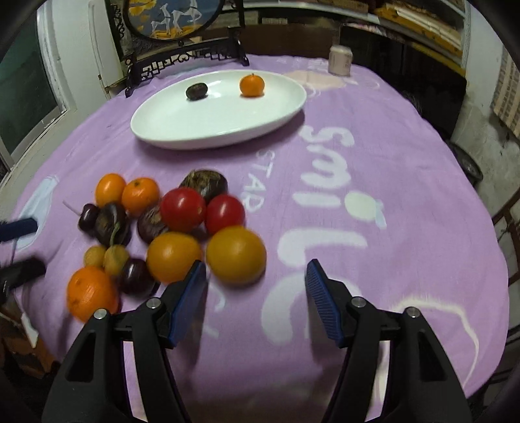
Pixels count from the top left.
To stretch a string straight from the camera to one object, which needs the shorter string, the orange at pixel (172, 253) or the dark fruit at pixel (197, 91)? the orange
In a depth visualization where nearer surfaces are drawn brighter, which would appear brighter, the orange at pixel (172, 253) or the dark fruit at pixel (197, 91)? the orange
